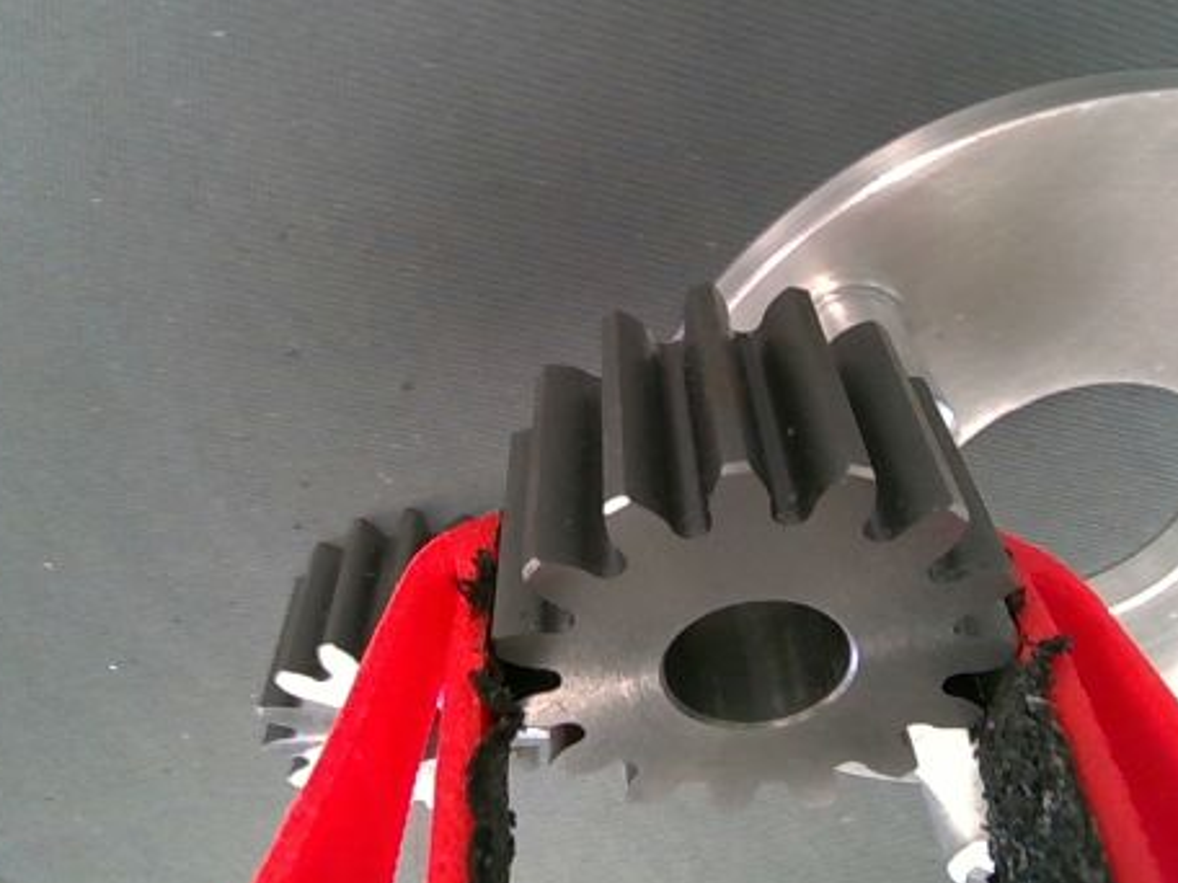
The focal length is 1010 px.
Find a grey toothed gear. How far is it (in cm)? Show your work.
Position in the image: (758, 569)
Opposite edges: (502, 543), (998, 543)
Size in the image = 998 - 502 = 496 px
True size ≈ 3.8 cm
Distance = focal length * true size / size in the image = 1010 * 3.8 / 496 = 7.7 cm
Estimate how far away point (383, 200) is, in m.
0.13
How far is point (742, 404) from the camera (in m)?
0.07
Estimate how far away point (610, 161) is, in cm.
12.5
